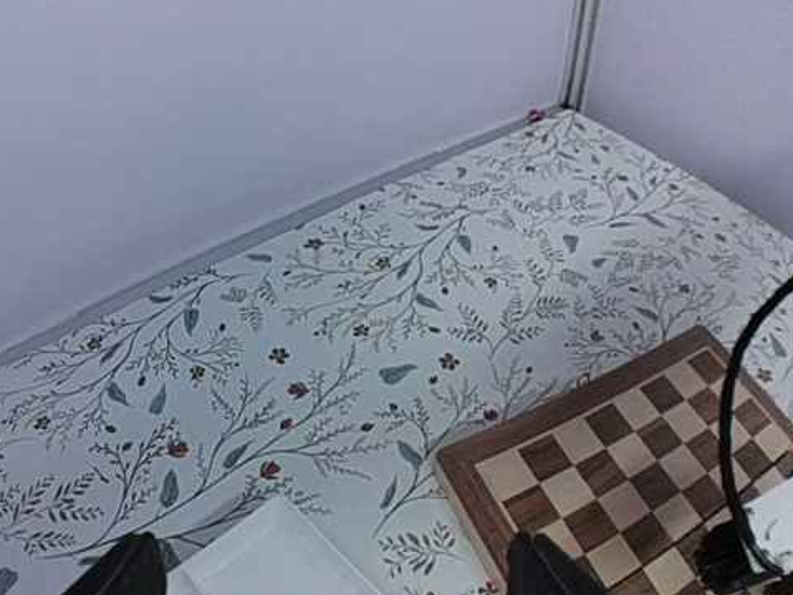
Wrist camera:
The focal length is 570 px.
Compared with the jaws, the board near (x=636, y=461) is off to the right.
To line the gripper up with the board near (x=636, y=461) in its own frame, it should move 9 in right and 7 in down.
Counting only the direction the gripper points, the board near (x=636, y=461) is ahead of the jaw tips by 8 in.
